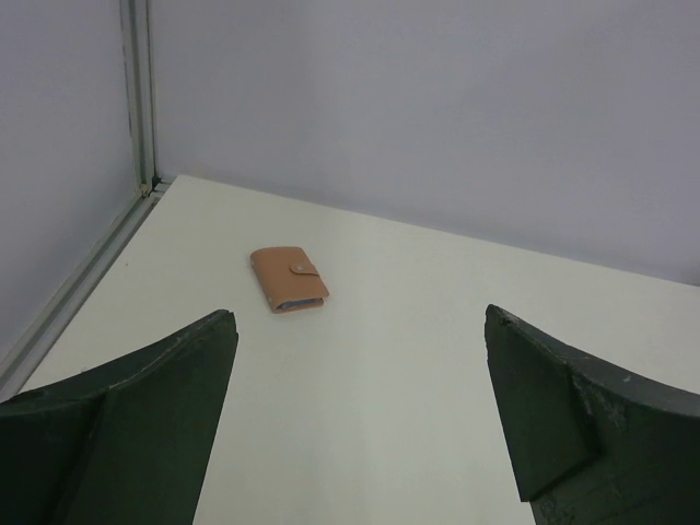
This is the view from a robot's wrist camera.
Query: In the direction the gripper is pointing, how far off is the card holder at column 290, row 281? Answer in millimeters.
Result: Still 260 mm.
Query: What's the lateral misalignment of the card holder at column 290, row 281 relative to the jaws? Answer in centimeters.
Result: It comes to 8.9 cm left.
